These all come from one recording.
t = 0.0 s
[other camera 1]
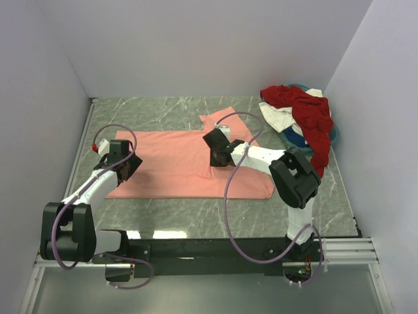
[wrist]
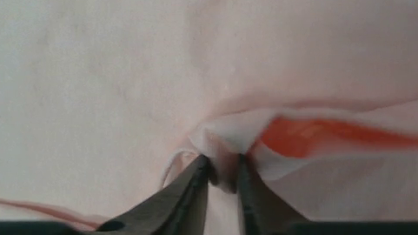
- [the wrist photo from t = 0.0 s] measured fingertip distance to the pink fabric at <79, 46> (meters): 0.09
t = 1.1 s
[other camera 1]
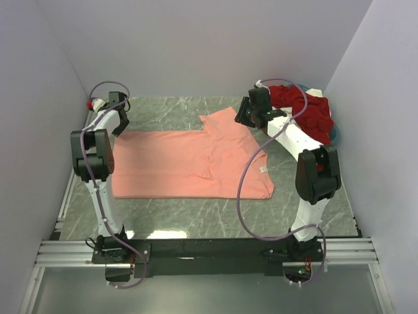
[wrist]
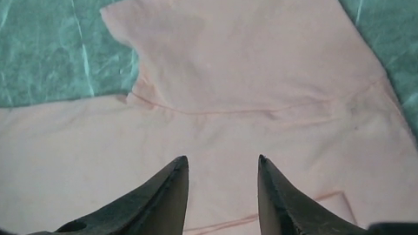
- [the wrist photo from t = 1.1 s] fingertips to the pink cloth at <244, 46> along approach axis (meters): 0.15
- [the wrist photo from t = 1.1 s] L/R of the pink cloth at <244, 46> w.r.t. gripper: right
